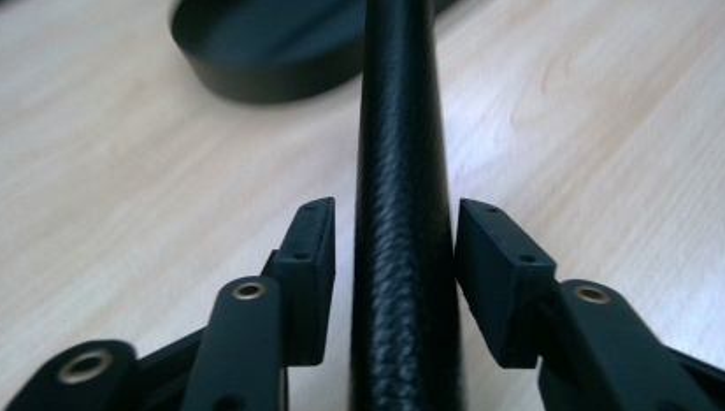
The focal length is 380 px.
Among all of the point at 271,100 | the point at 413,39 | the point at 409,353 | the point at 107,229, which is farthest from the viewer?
the point at 271,100

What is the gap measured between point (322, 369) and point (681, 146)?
0.638ft

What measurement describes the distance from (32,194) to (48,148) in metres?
0.037

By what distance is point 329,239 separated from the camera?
0.089 metres

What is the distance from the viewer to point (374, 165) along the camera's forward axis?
0.101 metres

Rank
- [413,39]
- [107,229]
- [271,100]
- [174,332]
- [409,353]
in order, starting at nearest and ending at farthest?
[409,353], [413,39], [174,332], [107,229], [271,100]

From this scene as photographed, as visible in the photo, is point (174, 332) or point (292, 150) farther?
point (292, 150)

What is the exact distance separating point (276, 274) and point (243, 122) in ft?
0.592

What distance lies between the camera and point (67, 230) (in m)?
0.207

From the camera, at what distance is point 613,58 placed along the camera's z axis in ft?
0.710

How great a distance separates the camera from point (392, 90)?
12.0cm

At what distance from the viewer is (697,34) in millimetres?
216

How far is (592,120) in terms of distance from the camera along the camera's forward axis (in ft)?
0.643

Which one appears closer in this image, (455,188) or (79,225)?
(455,188)

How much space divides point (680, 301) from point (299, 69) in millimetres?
207

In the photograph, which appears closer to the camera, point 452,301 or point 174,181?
point 452,301

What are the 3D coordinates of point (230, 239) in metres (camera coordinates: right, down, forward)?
(-0.066, 0.017, 0.190)

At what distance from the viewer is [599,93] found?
0.671 feet

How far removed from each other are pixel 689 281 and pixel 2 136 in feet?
1.314

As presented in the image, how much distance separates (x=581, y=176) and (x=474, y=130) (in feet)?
0.185

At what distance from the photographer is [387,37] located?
13.9 cm

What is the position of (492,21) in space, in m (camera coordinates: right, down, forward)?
(0.085, -0.120, 0.249)

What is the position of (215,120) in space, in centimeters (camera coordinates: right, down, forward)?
(-9.2, -5.3, 23.7)
